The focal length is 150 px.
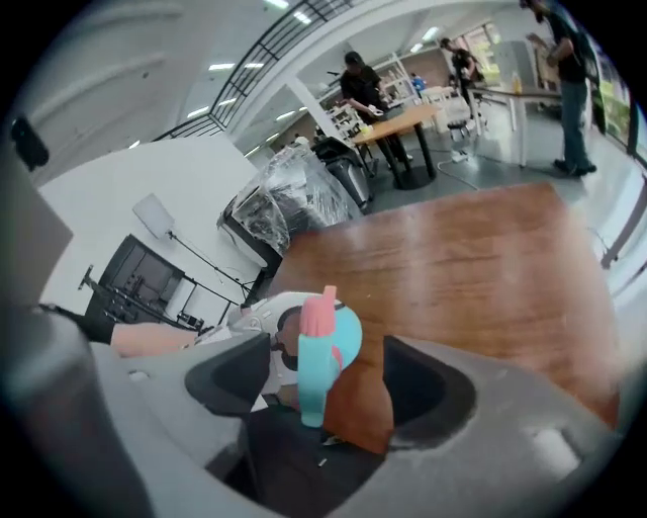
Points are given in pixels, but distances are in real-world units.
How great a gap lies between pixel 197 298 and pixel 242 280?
0.550 metres

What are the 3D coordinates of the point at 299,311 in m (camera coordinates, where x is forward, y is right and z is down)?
(0.184, -0.032, 0.064)

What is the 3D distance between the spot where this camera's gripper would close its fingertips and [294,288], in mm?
400

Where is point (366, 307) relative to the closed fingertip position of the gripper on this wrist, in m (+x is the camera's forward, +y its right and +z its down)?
(0.217, 0.098, 0.051)

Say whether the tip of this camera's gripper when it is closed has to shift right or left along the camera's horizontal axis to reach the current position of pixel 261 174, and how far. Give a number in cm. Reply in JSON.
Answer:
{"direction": "left", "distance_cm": 34.1}

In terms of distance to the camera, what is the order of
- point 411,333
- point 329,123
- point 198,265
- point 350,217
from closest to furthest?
point 411,333 < point 350,217 < point 198,265 < point 329,123

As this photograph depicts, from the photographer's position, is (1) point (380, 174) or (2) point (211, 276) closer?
(2) point (211, 276)

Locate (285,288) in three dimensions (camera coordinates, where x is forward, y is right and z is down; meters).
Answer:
(0.520, -0.139, 0.102)

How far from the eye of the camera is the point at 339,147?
1324 millimetres

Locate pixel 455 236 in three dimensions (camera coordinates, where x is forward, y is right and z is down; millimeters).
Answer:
(285, 297, -54)

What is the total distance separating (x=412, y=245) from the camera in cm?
34.1

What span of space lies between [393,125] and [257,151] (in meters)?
4.463

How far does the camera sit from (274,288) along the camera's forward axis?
56.0cm

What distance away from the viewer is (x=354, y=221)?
1.709ft

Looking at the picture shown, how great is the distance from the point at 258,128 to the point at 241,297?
14.455ft

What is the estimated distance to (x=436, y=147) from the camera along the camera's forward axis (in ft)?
5.344

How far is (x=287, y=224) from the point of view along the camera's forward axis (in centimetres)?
87.1

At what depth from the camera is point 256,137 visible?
334.5 centimetres

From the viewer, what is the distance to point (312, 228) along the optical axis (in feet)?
2.991

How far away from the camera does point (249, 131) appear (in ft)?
10.271

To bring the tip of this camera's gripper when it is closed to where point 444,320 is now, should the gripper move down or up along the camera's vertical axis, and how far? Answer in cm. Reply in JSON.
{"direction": "down", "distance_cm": 5.4}

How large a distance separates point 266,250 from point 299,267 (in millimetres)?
1152

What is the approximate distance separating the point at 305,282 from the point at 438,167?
6.711 feet

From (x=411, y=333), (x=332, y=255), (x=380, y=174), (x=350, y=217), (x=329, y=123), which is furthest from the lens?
(x=329, y=123)

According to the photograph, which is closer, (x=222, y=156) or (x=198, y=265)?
(x=198, y=265)

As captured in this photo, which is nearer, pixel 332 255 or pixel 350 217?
pixel 332 255

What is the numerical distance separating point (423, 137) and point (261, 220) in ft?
5.396
